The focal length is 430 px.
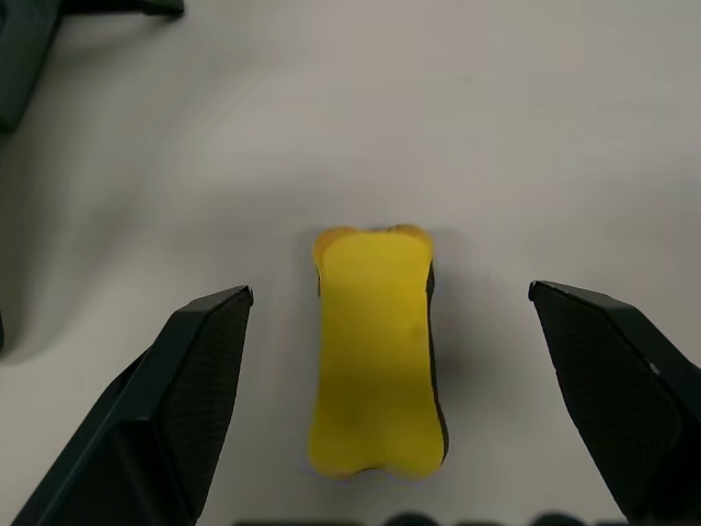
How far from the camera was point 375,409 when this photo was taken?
0.384ft

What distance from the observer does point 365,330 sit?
0.125 m

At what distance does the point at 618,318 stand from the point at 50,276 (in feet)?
0.557

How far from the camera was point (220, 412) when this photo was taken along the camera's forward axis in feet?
0.271

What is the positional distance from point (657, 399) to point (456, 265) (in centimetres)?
8.8

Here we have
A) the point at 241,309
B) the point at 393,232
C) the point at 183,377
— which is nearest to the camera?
the point at 183,377

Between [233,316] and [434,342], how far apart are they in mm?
72

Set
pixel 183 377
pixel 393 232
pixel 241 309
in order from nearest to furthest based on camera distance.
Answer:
pixel 183 377, pixel 241 309, pixel 393 232

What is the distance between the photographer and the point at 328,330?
0.412ft

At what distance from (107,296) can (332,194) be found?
0.282ft

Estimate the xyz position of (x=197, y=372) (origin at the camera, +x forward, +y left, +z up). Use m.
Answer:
(0.072, 0.024, -0.018)

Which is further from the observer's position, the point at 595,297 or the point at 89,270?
the point at 89,270

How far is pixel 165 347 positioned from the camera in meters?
0.070

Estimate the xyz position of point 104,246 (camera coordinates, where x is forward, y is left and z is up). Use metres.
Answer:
(0.155, 0.087, 0.006)

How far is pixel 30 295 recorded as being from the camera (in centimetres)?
14.9

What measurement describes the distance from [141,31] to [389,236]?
151mm

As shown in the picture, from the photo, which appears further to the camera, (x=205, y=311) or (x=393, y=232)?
(x=393, y=232)

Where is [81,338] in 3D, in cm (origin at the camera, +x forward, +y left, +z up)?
(14.2, 8.8, -2.5)

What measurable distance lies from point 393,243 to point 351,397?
0.047 m

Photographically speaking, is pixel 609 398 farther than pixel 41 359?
No

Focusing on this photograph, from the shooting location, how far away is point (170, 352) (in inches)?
2.70

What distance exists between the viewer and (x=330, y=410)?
0.385 ft

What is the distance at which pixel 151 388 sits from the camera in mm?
63
